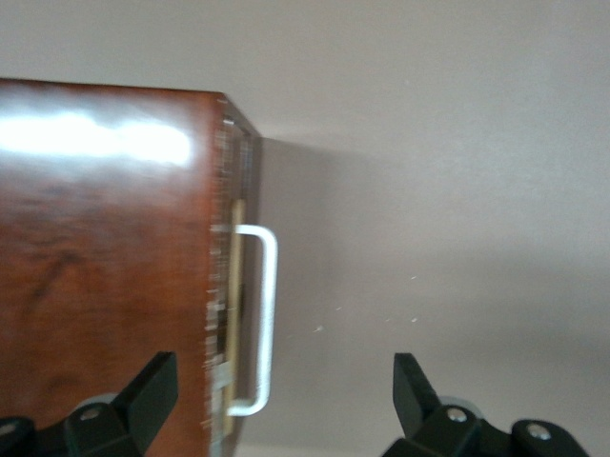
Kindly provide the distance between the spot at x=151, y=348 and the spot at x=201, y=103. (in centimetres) 17.2
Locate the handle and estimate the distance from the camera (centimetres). x=266, y=324, 31.6cm
